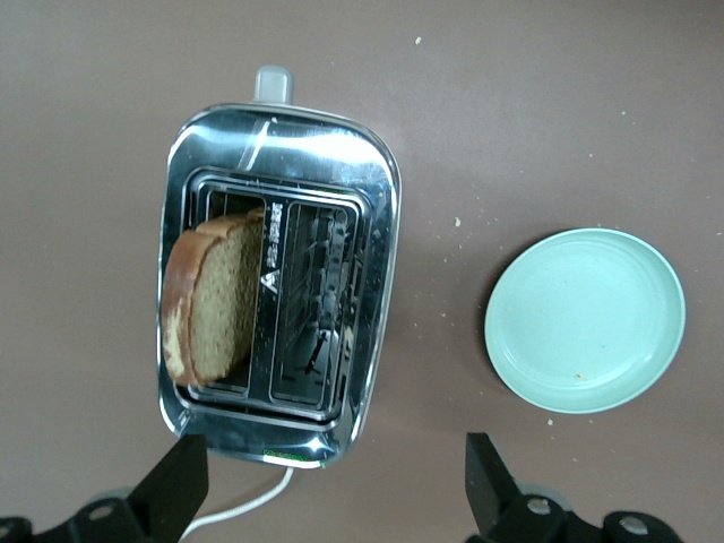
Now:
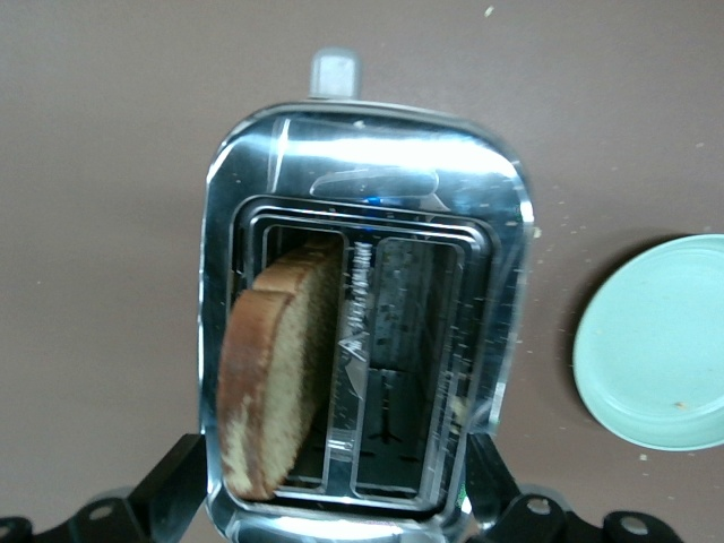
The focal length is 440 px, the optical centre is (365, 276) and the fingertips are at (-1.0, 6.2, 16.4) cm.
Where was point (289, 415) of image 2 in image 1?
[221, 331]
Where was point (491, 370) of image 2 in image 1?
[370, 304]
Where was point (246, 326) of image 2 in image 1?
[184, 251]
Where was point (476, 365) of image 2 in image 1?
[359, 300]
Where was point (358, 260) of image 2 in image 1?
[273, 217]
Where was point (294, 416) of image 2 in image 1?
[227, 336]
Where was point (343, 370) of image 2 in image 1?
[261, 299]
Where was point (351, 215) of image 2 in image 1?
[270, 185]
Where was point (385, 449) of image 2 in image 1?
[304, 376]
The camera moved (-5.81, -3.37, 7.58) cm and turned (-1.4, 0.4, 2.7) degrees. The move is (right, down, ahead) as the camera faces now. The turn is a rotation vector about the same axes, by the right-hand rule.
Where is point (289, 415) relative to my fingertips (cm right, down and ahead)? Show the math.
Match in image 1: (221, 331)
Lens distortion: small
Corrected for the turn = (221, 331) rotated by (1.4, -0.4, -2.7) degrees = (221, 327)
Disparity in y = 327 - 415 = -88 px
Pixels from centre = 327 - 276 = 51 px
Depth = (focal length * move down - pixels from centre * move ahead) / disparity = (440 * (-3.37) - 51 * 7.58) / (-88) = (-1482.8 - 386.58) / (-88) = -1869.38 / (-88) = 21.2 cm
Right of the camera = (x - centre x) * depth / focal length = (289 - 365) * 21.2 / 440 = -3.7 cm
Down from the camera = (y - centre y) * depth / focal length = (415 - 276) * 21.2 / 440 = 6.7 cm
Offset = (right, down, depth) - fingertips = (-3.7, 6.7, 21.2) - (-1.0, 6.2, 16.4) = (-2.7, 0.5, 4.8) cm
If I closed now, would that point be between the fingertips? no
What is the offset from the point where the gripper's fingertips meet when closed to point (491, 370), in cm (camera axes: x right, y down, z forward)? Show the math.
Match in image 1: (370, 304)
Lens distortion: small
Corrected for the turn = (370, 304) rotated by (1.4, -0.4, -2.7) degrees = (368, 293)
Disparity in x = 368 - 491 = -123 px
Pixels from centre = 368 - 365 = 3 px
Depth = (focal length * move right - pixels from centre * move ahead) / disparity = (440 * (-5.81) - 3 * 7.58) / (-123) = (-2556.4 - 22.74) / (-123) = -2579.14 / (-123) = 21.0 cm
Right of the camera = (x - centre x) * depth / focal length = (491 - 365) * 21.0 / 440 = 6.0 cm
Down from the camera = (y - centre y) * depth / focal length = (370 - 276) * 21.0 / 440 = 4.5 cm
Offset = (right, down, depth) - fingertips = (6.0, 4.5, 21.0) - (-1.0, 6.2, 16.4) = (7.0, -1.7, 4.6) cm
If I closed now, would that point be between the fingertips? no
